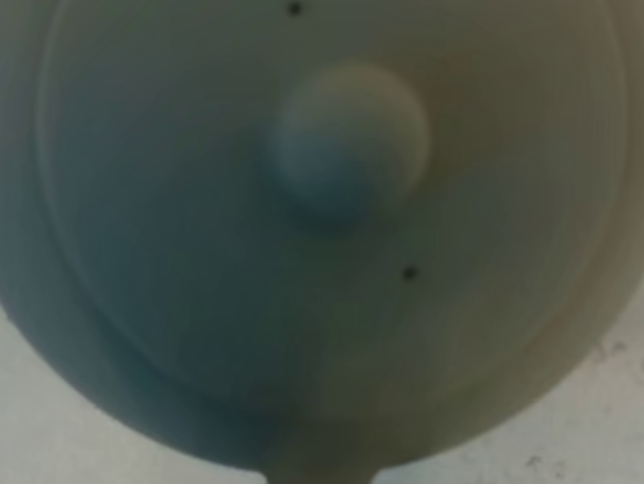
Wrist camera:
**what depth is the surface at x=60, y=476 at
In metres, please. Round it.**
Depth: 0.17 metres.

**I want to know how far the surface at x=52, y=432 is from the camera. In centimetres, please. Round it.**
Roughly 17 centimetres from the viewpoint.

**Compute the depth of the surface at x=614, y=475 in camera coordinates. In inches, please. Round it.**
Looks like 7 inches.

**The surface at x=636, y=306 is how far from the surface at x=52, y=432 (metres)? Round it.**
About 0.11 metres, straight-line.

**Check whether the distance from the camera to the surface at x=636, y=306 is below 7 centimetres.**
nope

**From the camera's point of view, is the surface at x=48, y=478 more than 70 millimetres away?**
yep

